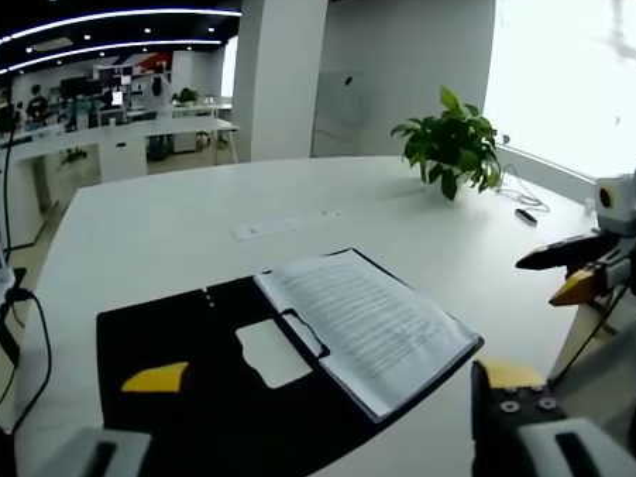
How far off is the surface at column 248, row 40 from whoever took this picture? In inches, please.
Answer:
I'd say 98.6 in.
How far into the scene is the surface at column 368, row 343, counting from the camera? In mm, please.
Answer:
362 mm, roughly.
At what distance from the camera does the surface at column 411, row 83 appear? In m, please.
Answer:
The surface at column 411, row 83 sits about 2.650 m away.
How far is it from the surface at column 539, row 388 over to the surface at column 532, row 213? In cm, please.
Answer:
I get 122.8 cm.
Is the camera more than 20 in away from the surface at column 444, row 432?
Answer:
no
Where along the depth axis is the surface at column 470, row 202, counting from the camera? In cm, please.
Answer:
It's 99.4 cm away.
